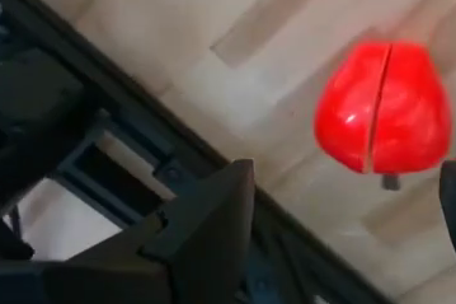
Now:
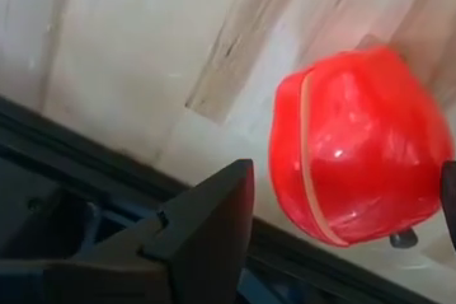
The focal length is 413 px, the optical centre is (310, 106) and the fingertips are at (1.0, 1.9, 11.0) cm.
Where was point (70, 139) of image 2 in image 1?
[95, 53]
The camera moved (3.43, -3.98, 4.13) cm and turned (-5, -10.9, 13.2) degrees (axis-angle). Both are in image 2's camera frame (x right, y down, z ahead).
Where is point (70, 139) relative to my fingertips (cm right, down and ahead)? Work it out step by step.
Same point in image 1: (95, 53)
Lens distortion: small
Corrected for the turn = (95, 53) rotated by (5, 10.9, -13.2) degrees = (175, 60)
Shift in x = 175 - 70 = 105 px
Pixels from centre = 175 - 310 = -135 px
Depth = (focal length * move right - pixels from centre * move ahead) / shift = (413 * 3.43 - (-135) * 4.13) / 105 = (1416.59 - (-557.55)) / 105 = 1974.14 / 105 = 18.8 cm
Right of the camera = (x - centre x) * depth / focal length = (70 - 310) * 18.8 / 413 = -10.9 cm
Down from the camera = (y - centre y) * depth / focal length = (139 - 106) * 18.8 / 413 = 1.5 cm
Offset = (right, down, depth) - fingertips = (-10.9, 1.5, 18.8) - (1.0, 1.9, 11.0) = (-11.9, -0.4, 7.8) cm
If I closed now, would that point be between the fingertips? no
